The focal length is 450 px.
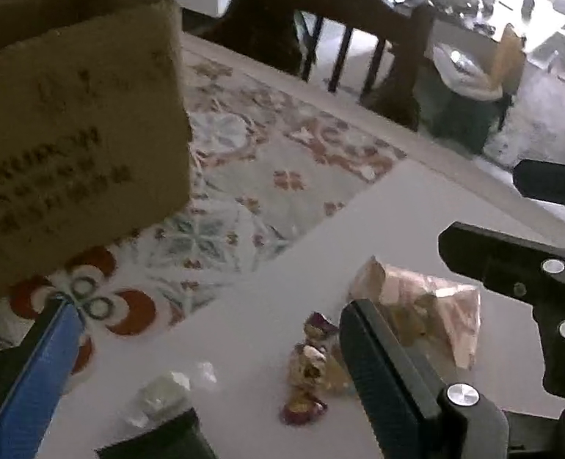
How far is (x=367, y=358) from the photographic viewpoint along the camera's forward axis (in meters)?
0.100

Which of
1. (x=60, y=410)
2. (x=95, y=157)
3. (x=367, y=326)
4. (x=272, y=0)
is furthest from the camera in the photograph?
(x=272, y=0)

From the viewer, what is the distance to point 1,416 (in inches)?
2.61

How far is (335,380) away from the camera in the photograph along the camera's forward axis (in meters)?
0.228

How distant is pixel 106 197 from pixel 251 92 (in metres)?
0.243

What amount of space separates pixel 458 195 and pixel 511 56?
153.3cm

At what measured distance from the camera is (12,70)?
17.2cm

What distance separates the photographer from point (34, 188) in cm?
21.8

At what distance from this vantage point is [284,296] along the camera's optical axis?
10.68 inches

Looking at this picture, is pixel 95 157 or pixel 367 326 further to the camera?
pixel 95 157

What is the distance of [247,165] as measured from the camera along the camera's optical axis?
0.363 meters

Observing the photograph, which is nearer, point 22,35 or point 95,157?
point 95,157

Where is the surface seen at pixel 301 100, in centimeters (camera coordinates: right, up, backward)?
(2.1, 13.1, -44.7)

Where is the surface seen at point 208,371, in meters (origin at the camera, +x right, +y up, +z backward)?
(-0.038, -0.076, -0.231)

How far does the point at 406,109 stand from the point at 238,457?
0.486m

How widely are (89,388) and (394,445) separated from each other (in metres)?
0.185

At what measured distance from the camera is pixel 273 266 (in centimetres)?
28.7
